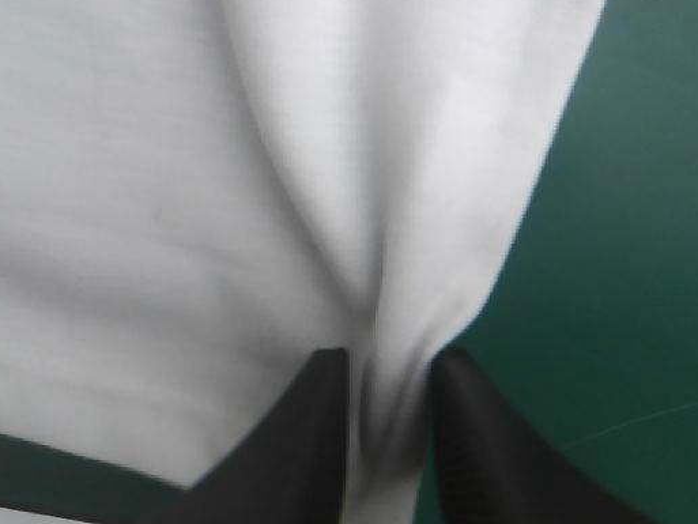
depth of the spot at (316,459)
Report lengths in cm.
About 8.6 cm.
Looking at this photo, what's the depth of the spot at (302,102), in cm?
About 12.1 cm.
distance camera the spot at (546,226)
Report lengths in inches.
About 5.6 in.
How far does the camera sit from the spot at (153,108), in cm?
About 12.8 cm.
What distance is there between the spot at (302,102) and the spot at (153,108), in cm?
About 3.0 cm.
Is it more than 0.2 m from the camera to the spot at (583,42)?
No.
